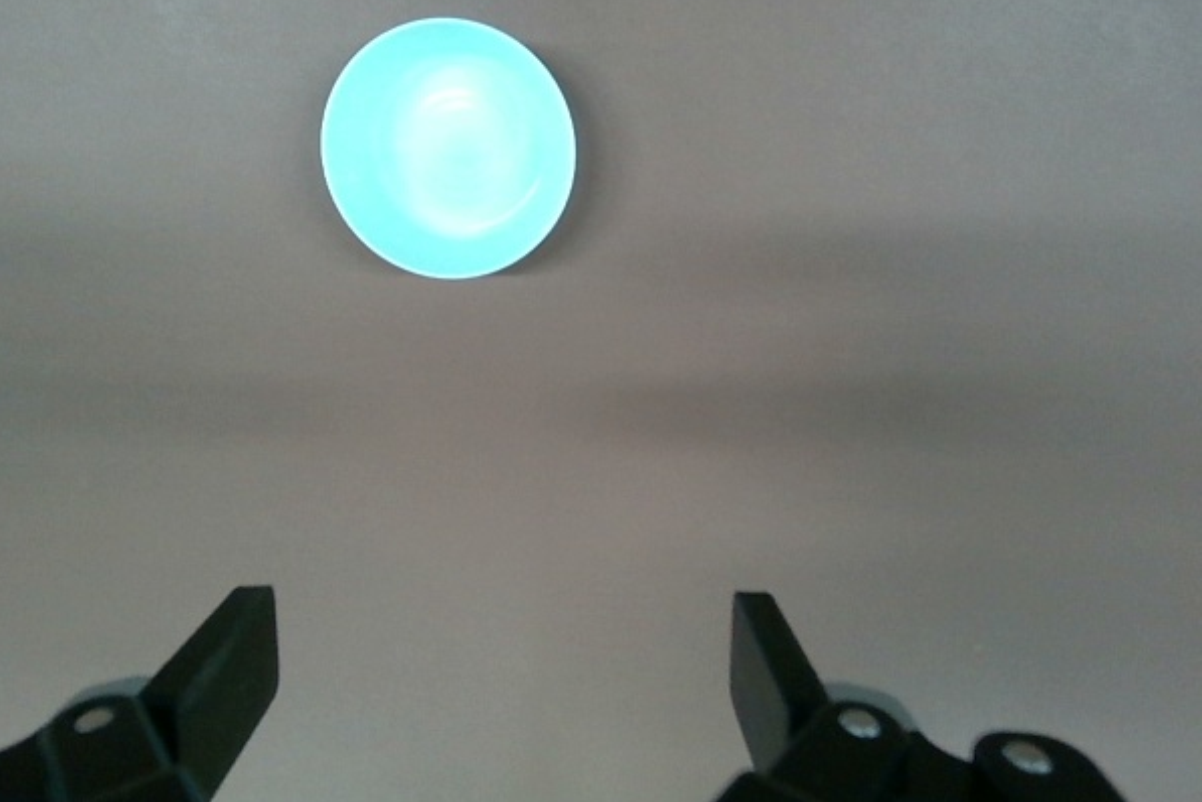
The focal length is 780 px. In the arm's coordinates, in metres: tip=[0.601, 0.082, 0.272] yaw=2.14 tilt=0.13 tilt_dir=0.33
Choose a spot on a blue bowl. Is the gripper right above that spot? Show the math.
Blue bowl: pixel (447, 136)
Spot straight below the gripper: (553, 312)
Offset right in the picture: about -0.053 m
Offset up in the picture: about 0.095 m
Picture right, in the arm's axes = (cos(yaw), sin(yaw)) = (cos(2.14), sin(2.14)) = (-0.539, 0.842)
Picture up, in the arm's axes = (-sin(yaw), cos(yaw)) = (-0.842, -0.539)
Move = offset right * picture right + offset up * picture up = -0.053 * (-0.539, 0.842) + 0.095 * (-0.842, -0.539) = (-0.051, -0.096) m
New position = tip + move = (0.601, 0.082) + (-0.051, -0.096) = (0.550, -0.014) m
Distance to move = sqrt((-0.051)^2 + (-0.096)^2) = 0.109 m
Lined up (within 0.02 m)? 0.109 >= 0.02, so no
